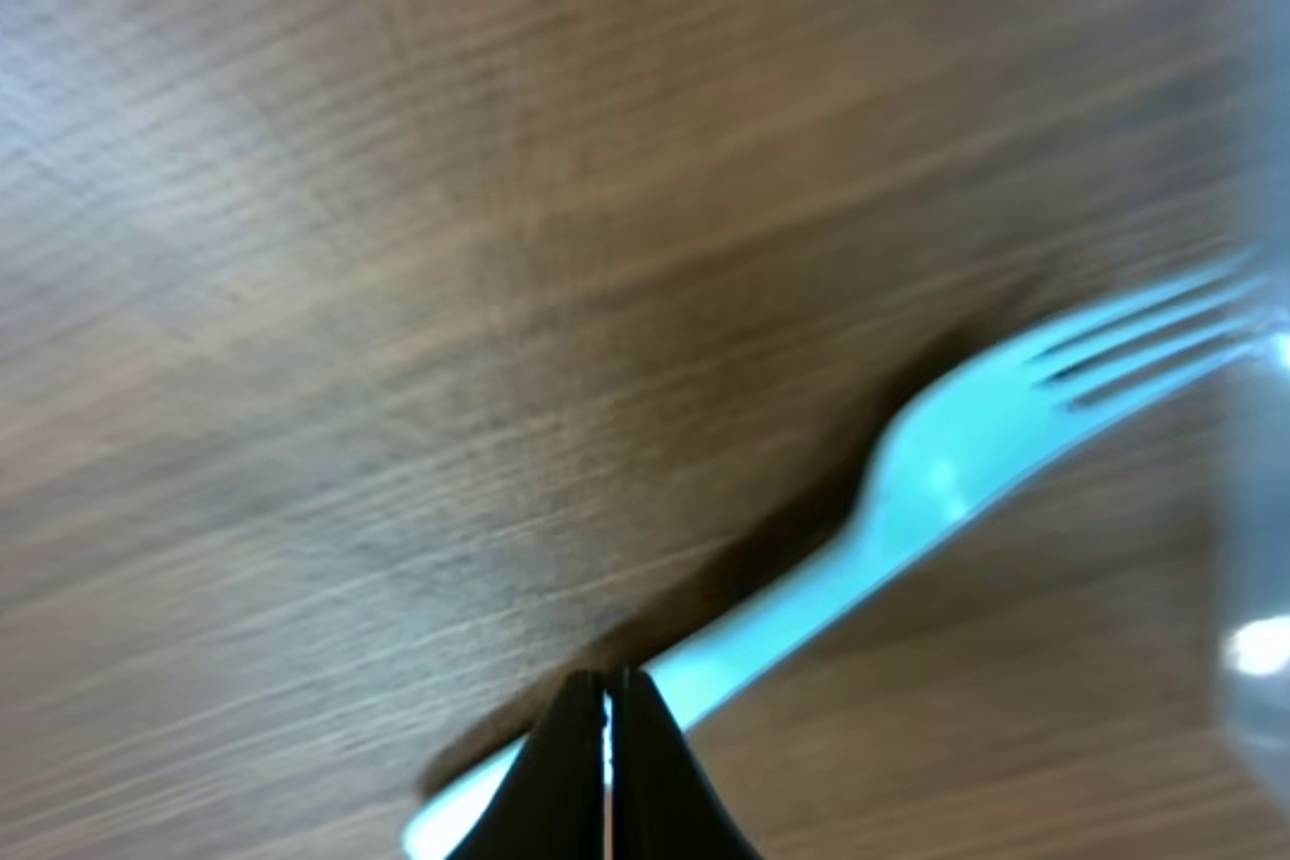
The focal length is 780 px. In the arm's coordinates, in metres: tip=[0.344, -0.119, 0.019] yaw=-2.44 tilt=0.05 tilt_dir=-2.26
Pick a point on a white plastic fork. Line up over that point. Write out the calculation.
White plastic fork: pixel (1052, 385)
Where the gripper would land: (600, 558)
Error right in the image: about 0.065 m
Error up in the image: about 0.030 m
Image right, in the arm's axes = (cos(yaw), sin(yaw)) = (cos(-2.44), sin(-2.44)) = (-0.764, -0.645)
Image up, in the arm's axes = (-sin(yaw), cos(yaw)) = (0.645, -0.764)
Move = error right * image right + error up * image up = 0.065 * (-0.764, -0.645) + 0.030 * (0.645, -0.764) = (-0.030, -0.065) m
Target = tip + move = (0.344, -0.119) + (-0.030, -0.065) = (0.314, -0.184) m
Distance to move = sqrt((-0.030)^2 + (-0.065)^2) = 0.072 m
Already lined up (within 0.02 m)? 0.072 >= 0.02, so no
